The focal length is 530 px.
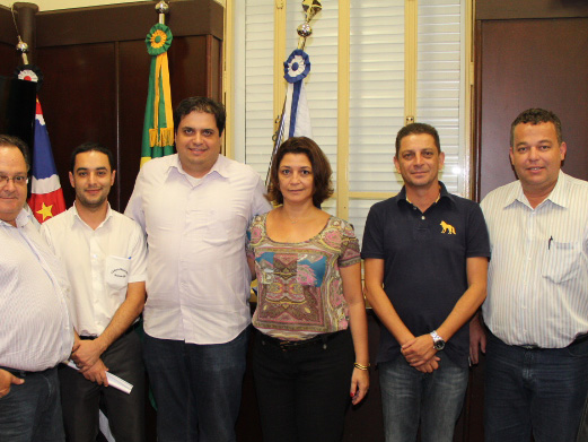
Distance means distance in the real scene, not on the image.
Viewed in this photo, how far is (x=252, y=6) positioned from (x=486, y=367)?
8.39 ft

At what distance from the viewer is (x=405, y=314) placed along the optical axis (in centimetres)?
192

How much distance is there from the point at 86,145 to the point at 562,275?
1.91m

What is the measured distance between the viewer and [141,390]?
216 centimetres

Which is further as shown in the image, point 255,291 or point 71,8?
point 71,8

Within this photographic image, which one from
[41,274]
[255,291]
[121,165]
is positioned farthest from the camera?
[121,165]

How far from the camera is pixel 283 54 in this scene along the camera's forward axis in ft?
11.0

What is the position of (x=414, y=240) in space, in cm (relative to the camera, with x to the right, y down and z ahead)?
(43, 7, 191)

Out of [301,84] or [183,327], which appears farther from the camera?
[301,84]

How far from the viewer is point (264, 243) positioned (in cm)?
190

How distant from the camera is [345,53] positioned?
3.26m

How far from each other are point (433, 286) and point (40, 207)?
2.22 meters

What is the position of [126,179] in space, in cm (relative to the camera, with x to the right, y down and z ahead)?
(-104, -26, 324)

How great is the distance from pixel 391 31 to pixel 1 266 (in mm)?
2563

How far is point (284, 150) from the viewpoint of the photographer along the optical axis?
1946 mm

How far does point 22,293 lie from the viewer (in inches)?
65.8

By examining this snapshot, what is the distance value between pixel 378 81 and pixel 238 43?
3.06 feet

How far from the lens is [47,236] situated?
2059 mm

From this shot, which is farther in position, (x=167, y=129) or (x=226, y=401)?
(x=167, y=129)

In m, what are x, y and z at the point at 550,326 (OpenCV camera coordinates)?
(0.91, 0.37, 1.91)

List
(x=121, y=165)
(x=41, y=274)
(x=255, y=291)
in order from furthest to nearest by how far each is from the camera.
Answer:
(x=121, y=165) → (x=255, y=291) → (x=41, y=274)

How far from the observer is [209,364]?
202 centimetres

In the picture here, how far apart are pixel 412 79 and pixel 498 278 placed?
1595 millimetres
